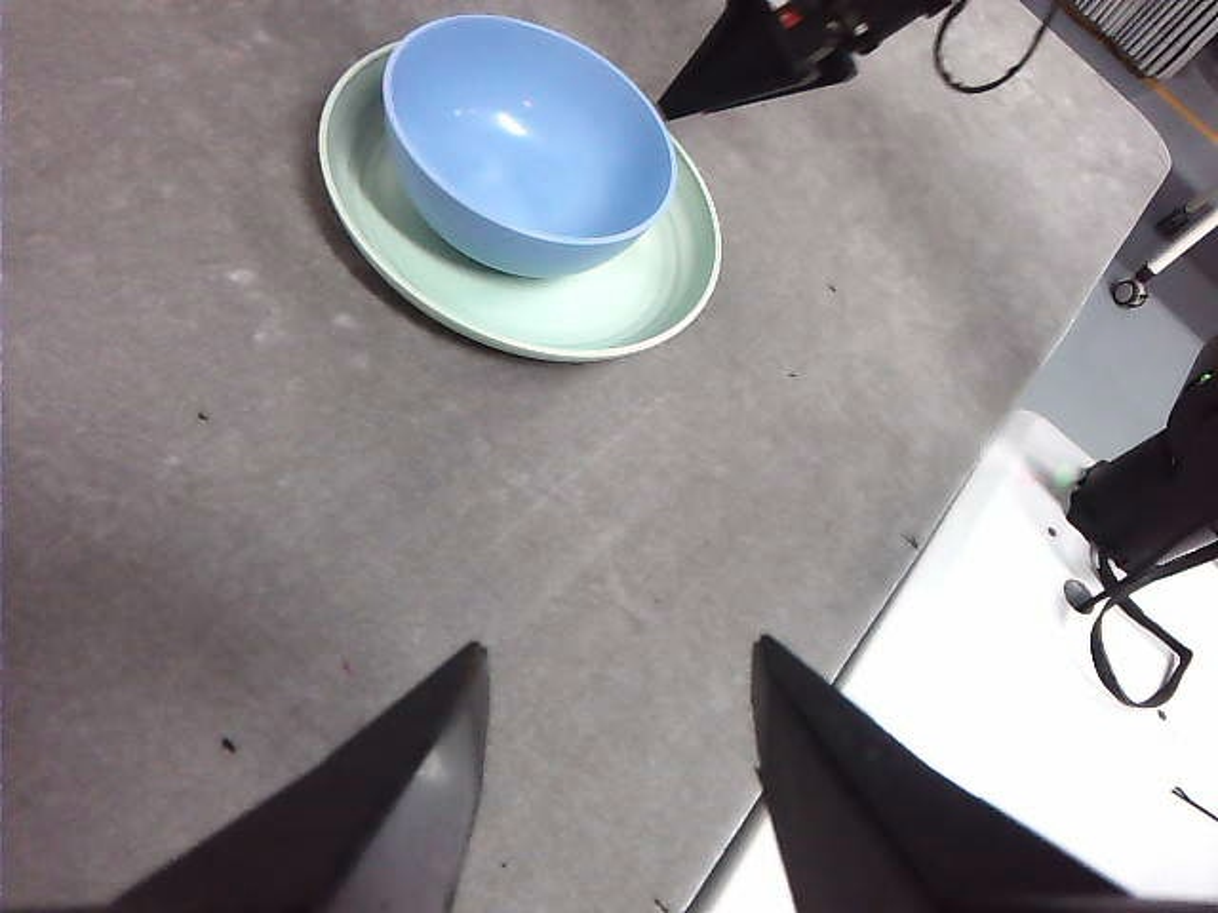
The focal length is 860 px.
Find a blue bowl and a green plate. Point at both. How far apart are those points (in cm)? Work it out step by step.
Blue bowl: pixel (530, 153), depth ~ 44.8 cm
Green plate: pixel (615, 309), depth ~ 43.1 cm
Difference in the image plane ~ 9.4 cm
Depth difference = 44.8 - 43.1 = 1.7 cm
Total distance = sqrt(difference in the image plane**2 + depth difference**2) = sqrt(9.4**2 + 1.7**2) = 9.6 cm
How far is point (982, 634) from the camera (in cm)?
42.7
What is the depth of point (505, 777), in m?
0.308
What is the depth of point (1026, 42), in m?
0.786
